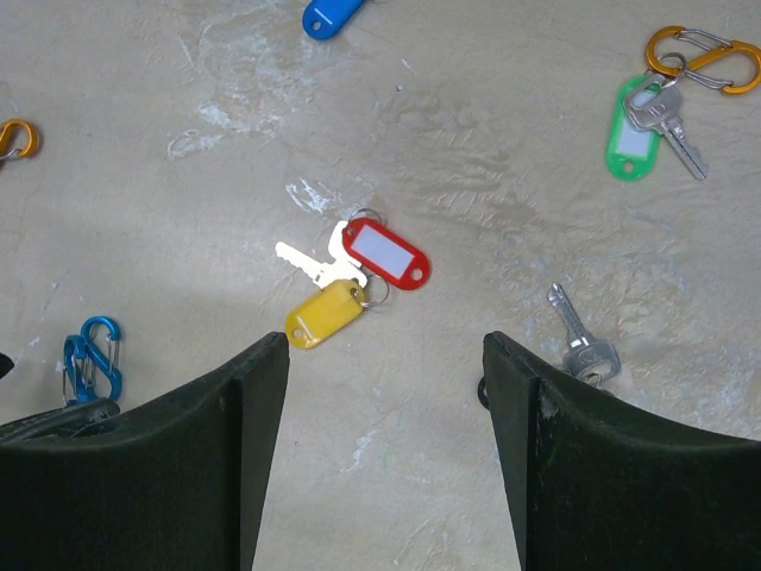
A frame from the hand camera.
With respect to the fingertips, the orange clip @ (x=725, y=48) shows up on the right side of the frame.
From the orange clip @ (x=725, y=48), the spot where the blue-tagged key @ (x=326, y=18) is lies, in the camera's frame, 18.6 cm to the left, 3.0 cm up and 2.8 cm forward.
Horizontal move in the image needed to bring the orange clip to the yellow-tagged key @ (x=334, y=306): left.
